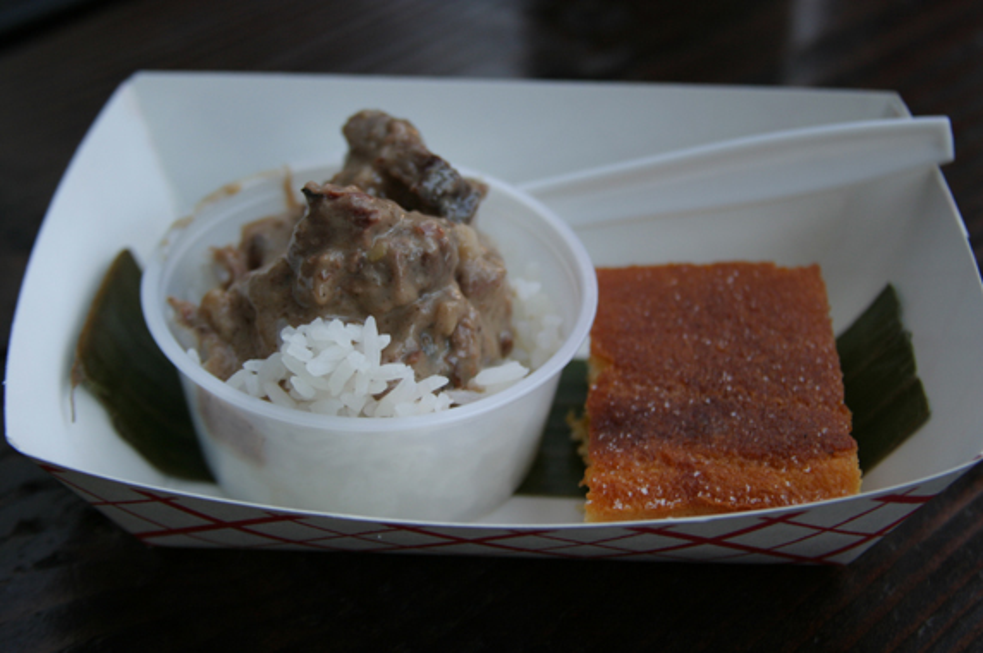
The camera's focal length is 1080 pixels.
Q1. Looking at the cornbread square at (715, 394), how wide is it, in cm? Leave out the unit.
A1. 4.2

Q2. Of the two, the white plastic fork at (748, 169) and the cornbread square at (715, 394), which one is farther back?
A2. white plastic fork

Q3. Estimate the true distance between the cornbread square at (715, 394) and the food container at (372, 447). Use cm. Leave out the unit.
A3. 5.8

